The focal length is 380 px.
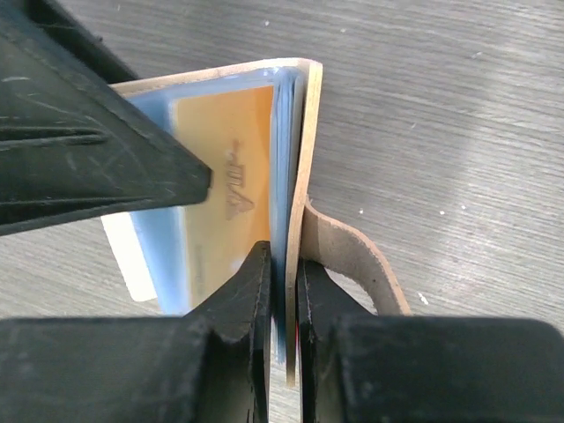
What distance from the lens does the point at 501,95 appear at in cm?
19.8

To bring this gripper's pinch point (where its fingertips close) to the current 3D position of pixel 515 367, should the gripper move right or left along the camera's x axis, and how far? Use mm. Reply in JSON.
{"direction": "right", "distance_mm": 18}

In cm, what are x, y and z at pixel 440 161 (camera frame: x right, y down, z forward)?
(8.8, -2.8, 20.9)

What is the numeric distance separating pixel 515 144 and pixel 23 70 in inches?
8.53

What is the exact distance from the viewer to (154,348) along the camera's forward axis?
3.4 cm

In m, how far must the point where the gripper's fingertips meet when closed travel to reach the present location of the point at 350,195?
0.086

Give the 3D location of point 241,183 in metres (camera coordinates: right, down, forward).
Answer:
(-0.014, -0.010, 0.135)

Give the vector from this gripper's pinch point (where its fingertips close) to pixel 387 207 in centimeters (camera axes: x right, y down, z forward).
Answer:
(5.9, -2.0, 6.9)

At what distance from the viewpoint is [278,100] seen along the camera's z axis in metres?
0.117

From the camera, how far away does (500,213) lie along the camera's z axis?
20.5cm

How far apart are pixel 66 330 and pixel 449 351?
0.111 feet

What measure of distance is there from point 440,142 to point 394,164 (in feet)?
0.089

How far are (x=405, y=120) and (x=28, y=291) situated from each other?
28.1 cm

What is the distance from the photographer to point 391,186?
216 millimetres

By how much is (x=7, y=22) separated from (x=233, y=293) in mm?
84

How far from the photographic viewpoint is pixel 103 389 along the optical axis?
0.102 ft

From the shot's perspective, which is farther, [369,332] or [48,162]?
[48,162]

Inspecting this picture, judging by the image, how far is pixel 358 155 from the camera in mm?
218

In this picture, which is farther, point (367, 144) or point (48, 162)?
point (367, 144)

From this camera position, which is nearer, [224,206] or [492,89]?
[224,206]

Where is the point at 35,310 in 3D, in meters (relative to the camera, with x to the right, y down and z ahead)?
(-0.176, 0.071, 0.276)

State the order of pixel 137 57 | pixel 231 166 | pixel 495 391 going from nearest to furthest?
pixel 495 391 → pixel 231 166 → pixel 137 57

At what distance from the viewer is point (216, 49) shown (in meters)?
0.229

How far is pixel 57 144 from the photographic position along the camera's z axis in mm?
106

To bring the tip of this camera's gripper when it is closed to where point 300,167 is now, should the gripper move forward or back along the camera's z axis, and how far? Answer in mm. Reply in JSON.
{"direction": "back", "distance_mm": 34}

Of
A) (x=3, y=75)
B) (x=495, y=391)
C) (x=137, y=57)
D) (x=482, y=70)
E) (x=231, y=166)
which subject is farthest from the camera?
(x=137, y=57)

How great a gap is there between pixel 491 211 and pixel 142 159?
0.598ft
